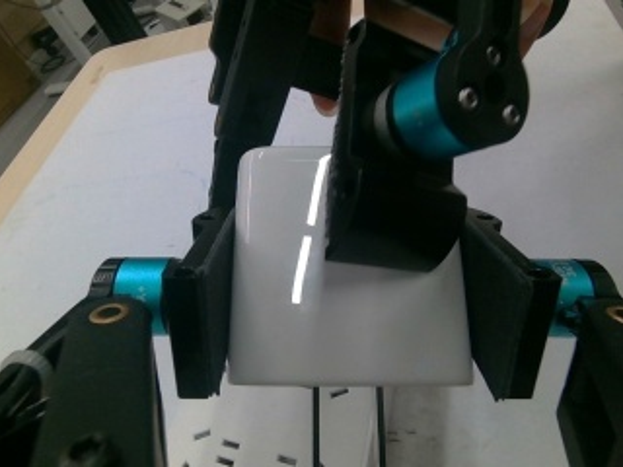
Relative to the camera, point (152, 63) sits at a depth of 18.9 in.
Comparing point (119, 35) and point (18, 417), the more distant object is point (119, 35).
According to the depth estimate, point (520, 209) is 9.3 in from the camera.
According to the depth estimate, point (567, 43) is 12.2 in from the camera.
